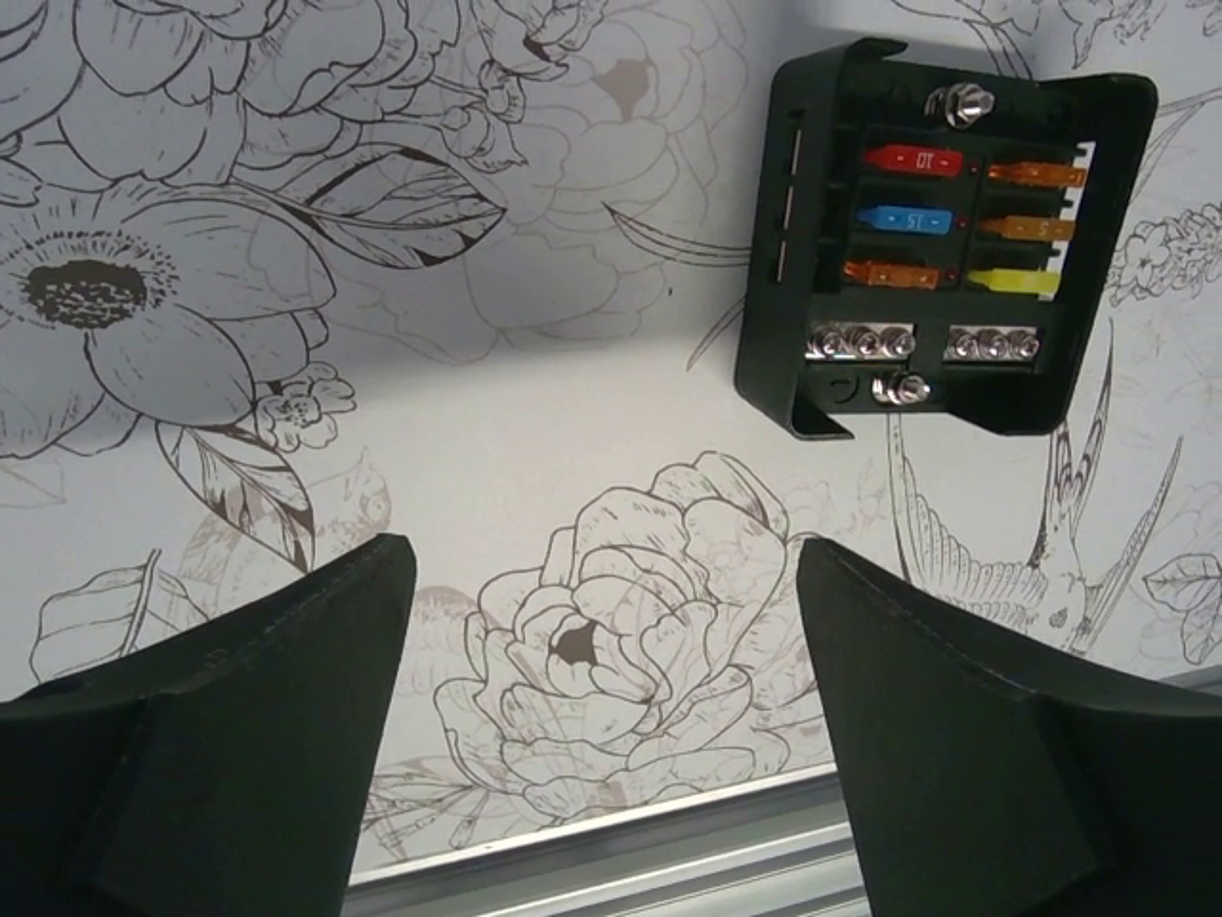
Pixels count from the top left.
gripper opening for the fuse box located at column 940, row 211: 9 cm
